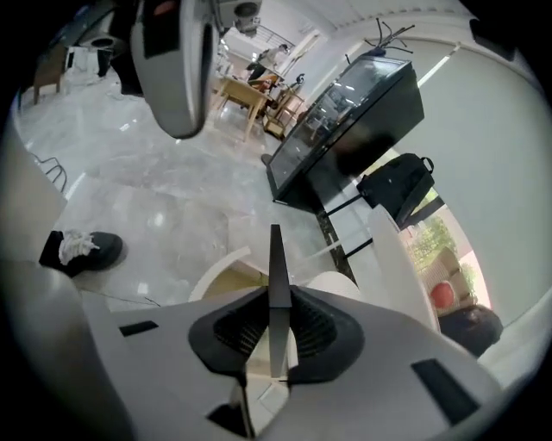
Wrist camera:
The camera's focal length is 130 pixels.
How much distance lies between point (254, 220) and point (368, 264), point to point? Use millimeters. 700 mm
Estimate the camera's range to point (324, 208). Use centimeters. 103.6 cm
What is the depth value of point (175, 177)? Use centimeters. 51.6 cm
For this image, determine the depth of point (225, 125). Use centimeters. 117.6 cm
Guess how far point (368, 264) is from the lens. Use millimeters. 663 mm
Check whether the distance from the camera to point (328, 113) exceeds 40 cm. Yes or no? yes
